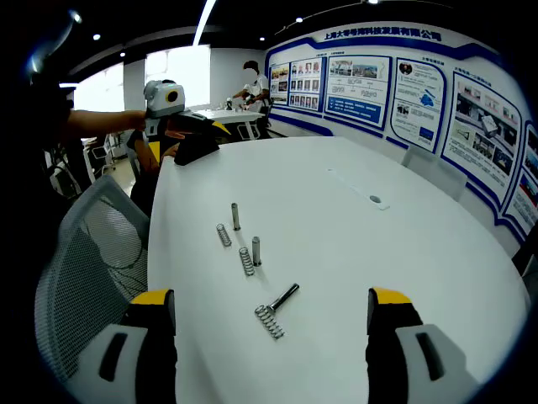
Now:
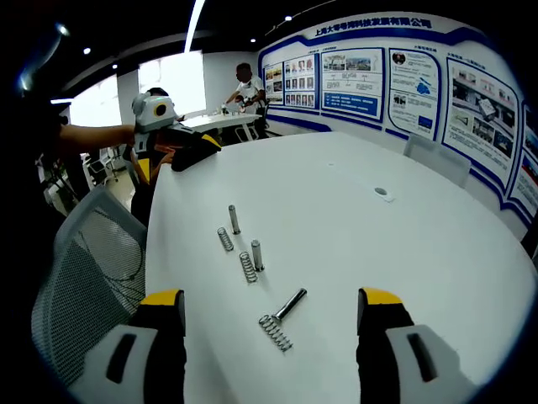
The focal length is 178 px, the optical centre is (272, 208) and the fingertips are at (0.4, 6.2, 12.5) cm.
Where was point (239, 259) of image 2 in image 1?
[238, 254]
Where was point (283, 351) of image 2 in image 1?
[276, 339]
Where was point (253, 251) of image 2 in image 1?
[253, 247]
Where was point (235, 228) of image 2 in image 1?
[236, 225]
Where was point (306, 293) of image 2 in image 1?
[299, 288]
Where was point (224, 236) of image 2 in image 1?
[223, 232]
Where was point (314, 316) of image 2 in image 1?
[306, 309]
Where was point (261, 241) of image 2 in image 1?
[260, 238]
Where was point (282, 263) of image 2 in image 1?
[279, 260]
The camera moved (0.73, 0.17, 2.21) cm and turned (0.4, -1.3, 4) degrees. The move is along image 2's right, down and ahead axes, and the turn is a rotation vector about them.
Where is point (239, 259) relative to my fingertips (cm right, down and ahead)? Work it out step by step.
Match in image 1: (238, 254)
Lens distortion: small
Corrected for the turn = (238, 254) rotated by (-0.4, 1.3, -4) degrees = (245, 257)
Shift in x = 245 − 239 = 6 px, too small to triangulate
Depth by eye ≈ 27.8 cm
Right of the camera ≈ -5.4 cm
Down from the camera ≈ 8.4 cm
From the fingertips = (right, down, depth) − fingertips = (-5.4, 8.4, 27.8) − (0.4, 6.2, 12.5) = (-5.8, 2.2, 15.3) cm
Between the fingers? no
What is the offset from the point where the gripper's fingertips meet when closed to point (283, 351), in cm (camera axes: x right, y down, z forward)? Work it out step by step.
Match in image 1: (276, 339)
Lens distortion: too large to triangulate
Depth by eye ≈ 15.6 cm
Right of the camera ≈ 1.3 cm
Down from the camera ≈ 16.5 cm
From the fingertips = (right, down, depth) − fingertips = (1.3, 16.5, 15.6) − (0.4, 6.2, 12.5) = (0.9, 10.3, 3.1) cm
Between the fingers? no
